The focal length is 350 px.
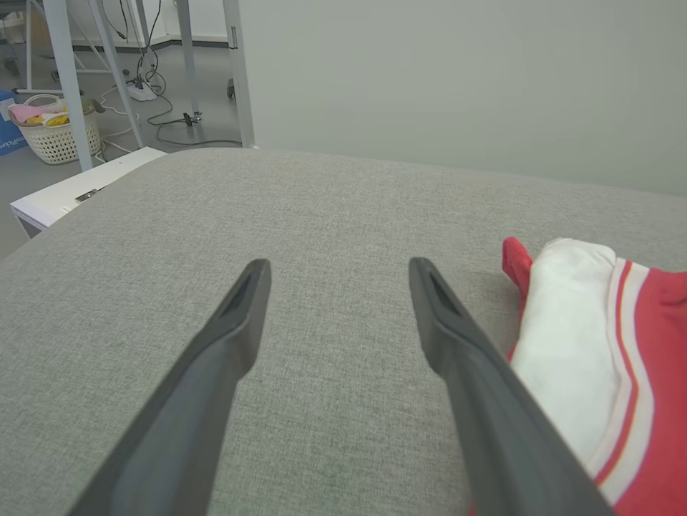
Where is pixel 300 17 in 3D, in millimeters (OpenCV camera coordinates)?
(-68, -381, 532)

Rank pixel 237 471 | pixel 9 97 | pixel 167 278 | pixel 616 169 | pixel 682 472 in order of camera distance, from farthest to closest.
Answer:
pixel 9 97, pixel 616 169, pixel 167 278, pixel 237 471, pixel 682 472

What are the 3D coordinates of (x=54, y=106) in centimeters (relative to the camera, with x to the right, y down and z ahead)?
(-103.0, -54.1, 114.3)

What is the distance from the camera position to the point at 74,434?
0.16 m

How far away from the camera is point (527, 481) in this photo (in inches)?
2.15

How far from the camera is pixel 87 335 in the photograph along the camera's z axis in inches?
8.03

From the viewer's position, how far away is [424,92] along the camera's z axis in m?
0.56

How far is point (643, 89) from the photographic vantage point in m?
0.49

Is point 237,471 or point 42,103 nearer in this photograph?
point 237,471

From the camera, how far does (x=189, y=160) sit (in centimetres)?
40.2

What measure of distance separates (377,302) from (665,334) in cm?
14.9

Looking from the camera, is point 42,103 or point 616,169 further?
point 42,103

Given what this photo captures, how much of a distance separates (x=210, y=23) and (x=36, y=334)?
3.06 metres

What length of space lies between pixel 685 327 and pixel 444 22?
1.609 feet

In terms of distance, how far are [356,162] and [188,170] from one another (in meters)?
0.19

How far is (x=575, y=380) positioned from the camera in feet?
0.47

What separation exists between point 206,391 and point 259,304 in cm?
2.8

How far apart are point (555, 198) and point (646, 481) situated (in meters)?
0.28

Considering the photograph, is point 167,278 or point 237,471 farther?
point 167,278

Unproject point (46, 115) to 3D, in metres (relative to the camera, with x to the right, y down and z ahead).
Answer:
(-0.994, -0.477, 1.073)

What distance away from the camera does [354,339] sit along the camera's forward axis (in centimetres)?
20.6

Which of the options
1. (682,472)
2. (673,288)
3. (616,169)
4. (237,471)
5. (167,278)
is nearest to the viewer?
(682,472)

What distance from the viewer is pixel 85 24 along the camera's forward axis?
2.21m
